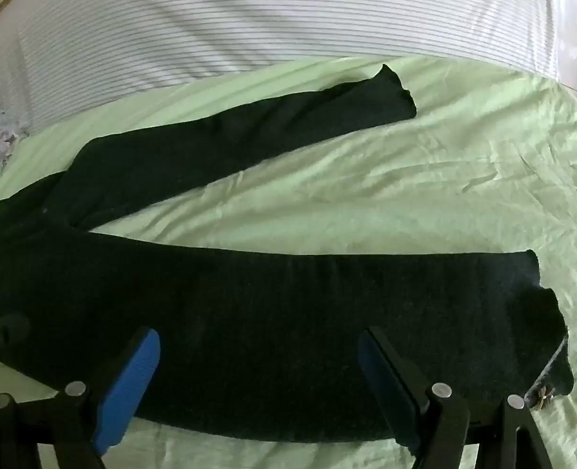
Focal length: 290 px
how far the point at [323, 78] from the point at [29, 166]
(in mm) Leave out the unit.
521
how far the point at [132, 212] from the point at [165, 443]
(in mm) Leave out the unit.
227
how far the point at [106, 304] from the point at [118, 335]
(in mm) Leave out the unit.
30
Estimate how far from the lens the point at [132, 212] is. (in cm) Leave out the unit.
27.5
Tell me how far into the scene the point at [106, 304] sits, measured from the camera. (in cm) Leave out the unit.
17.9
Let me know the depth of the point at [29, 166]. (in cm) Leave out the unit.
36.5
